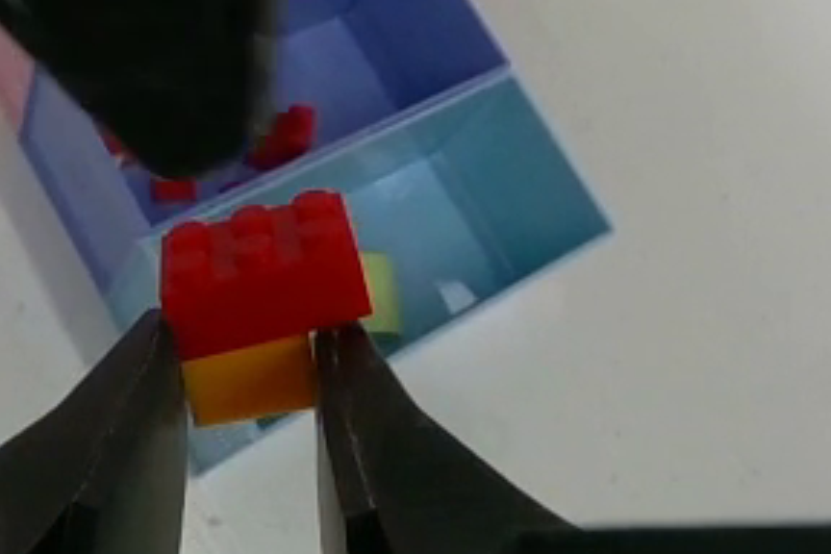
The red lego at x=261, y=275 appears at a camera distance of 13.6 centimetres.
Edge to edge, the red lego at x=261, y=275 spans 2.4 centimetres.
